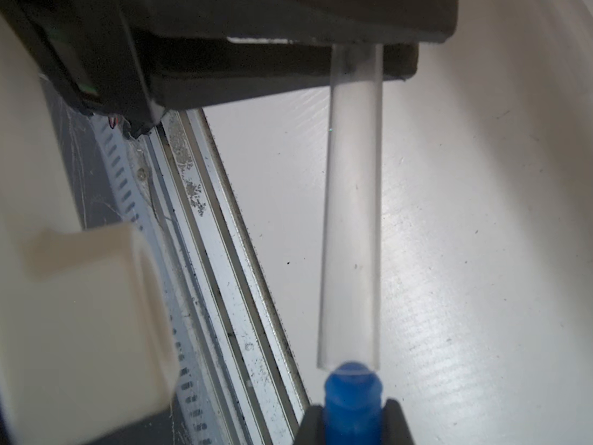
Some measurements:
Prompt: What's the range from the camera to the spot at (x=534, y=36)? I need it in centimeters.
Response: 15.4 cm.

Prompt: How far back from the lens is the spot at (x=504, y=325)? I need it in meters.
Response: The camera is 0.170 m from the spot at (x=504, y=325).

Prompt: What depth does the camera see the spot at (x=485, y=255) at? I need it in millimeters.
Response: Estimated at 173 mm.

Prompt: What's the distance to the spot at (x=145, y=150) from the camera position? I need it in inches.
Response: I'd estimate 13.0 in.

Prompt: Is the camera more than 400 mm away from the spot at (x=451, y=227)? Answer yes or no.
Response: no

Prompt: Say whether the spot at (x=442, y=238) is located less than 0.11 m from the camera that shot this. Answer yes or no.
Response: no

